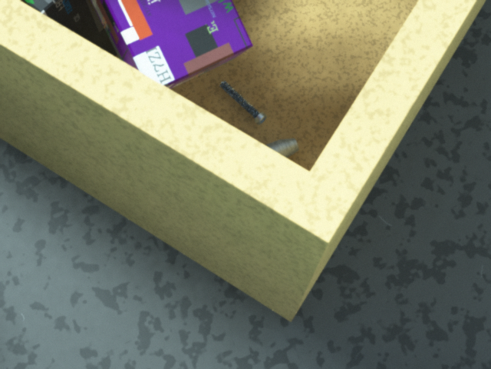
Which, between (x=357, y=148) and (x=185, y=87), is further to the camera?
(x=185, y=87)

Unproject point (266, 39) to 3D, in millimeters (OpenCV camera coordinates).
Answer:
(11, -73, 365)

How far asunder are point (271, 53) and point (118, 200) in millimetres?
115

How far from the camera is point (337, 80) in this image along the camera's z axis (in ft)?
1.175

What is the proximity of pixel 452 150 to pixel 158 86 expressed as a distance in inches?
8.36

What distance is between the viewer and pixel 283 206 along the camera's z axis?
0.167 meters

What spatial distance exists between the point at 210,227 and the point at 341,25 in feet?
0.570

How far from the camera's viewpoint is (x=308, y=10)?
1.213 ft

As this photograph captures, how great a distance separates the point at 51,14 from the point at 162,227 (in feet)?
0.323

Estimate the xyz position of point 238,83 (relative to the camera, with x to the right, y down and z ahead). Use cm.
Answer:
(-0.3, -5.0, 35.8)

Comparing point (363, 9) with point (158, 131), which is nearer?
point (158, 131)

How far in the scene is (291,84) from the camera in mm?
358

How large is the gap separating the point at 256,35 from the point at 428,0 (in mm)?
190

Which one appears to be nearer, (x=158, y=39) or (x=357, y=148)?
(x=357, y=148)

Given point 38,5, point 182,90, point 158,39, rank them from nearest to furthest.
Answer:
point 158,39, point 38,5, point 182,90

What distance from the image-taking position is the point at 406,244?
337 millimetres

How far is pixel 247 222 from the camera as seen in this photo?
196 millimetres

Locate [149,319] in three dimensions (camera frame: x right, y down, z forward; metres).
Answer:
(-0.044, 0.061, 0.328)

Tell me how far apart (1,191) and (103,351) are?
0.092 m

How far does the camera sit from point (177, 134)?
0.172 meters

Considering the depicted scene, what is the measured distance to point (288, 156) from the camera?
34.1cm

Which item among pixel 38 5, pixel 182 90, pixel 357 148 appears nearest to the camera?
pixel 357 148

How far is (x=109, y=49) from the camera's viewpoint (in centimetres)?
35.3
